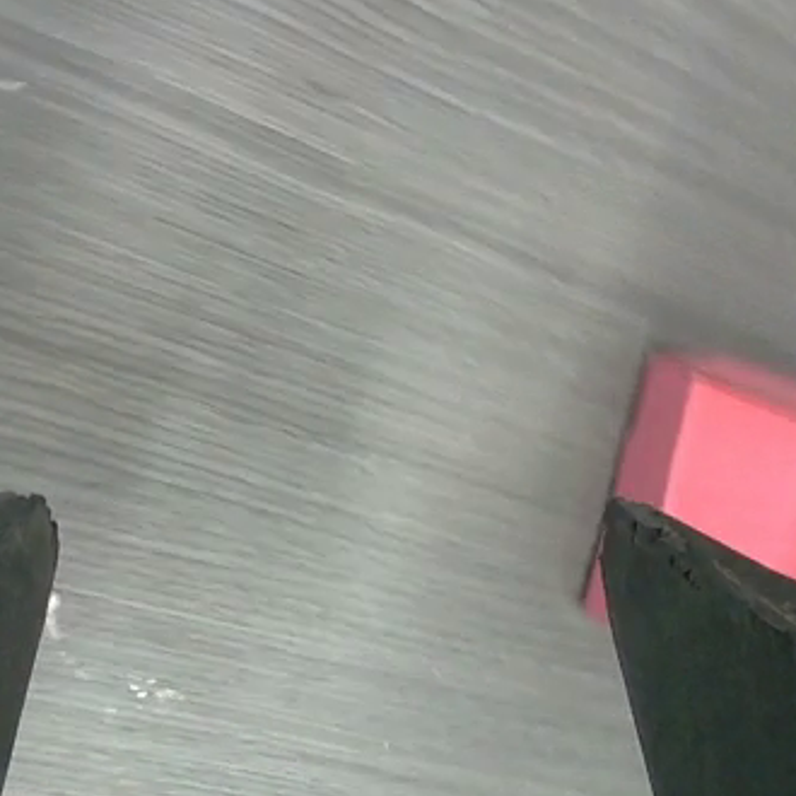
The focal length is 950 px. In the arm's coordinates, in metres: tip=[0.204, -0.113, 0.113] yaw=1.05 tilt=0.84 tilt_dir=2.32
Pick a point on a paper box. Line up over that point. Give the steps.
Paper box: pixel (780, 502)
Going straight down, the gripper lands at: (205, 448)
Offset right in the image ~ 0.185 m
Offset up in the image ~ -0.024 m
Image right, in the arm's axes = (cos(yaw), sin(yaw)) = (cos(1.05), sin(1.05)) = (0.498, 0.867)
Image up, in the arm's axes = (-sin(yaw), cos(yaw)) = (-0.867, 0.498)
Move = offset right * image right + offset up * image up = 0.185 * (0.498, 0.867) + (-0.024) * (-0.867, 0.498) = (0.113, 0.148) m
Target = tip + move = (0.204, -0.113) + (0.113, 0.148) = (0.317, 0.035) m
Length of the move = sqrt(0.113**2 + 0.148**2) = 0.186 m
Lined up already (within 0.02 m)? 0.186 >= 0.02, so no
